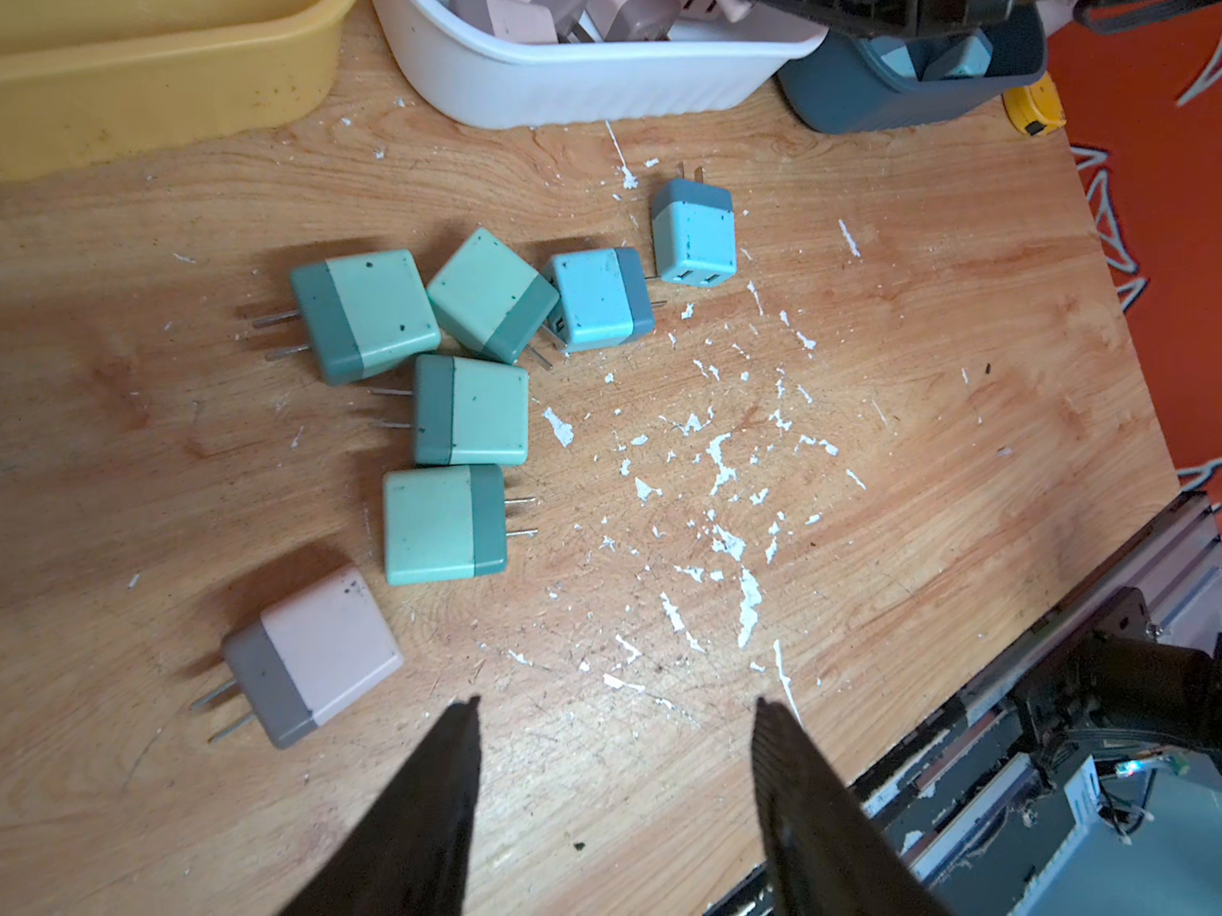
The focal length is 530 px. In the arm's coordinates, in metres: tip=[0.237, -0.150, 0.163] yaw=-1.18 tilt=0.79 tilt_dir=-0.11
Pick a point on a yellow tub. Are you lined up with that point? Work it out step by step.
Yellow tub: pixel (12, 73)
Going straight down, the gripper lands at: (456, 620)
Offset right in the image ≈ -0.133 m
Offset up in the image ≈ 0.142 m
Image right, in the arm's axes = (cos(yaw), sin(yaw)) = (cos(-1.18), sin(-1.18)) = (0.381, -0.925)
Image up, in the arm's axes = (-sin(yaw), cos(yaw)) = (0.925, 0.381)
Move = offset right × image right + offset up × image up = -0.133 × (0.381, -0.925) + 0.142 × (0.925, 0.381) = (0.081, 0.177) m
Goal = tip + move = (0.237, -0.150) + (0.081, 0.177) = (0.318, 0.027) m
Length of the move = √(0.081² + 0.177²) = 0.195 m
Lined up (within 0.02 m)? 0.195 ≥ 0.02, so no
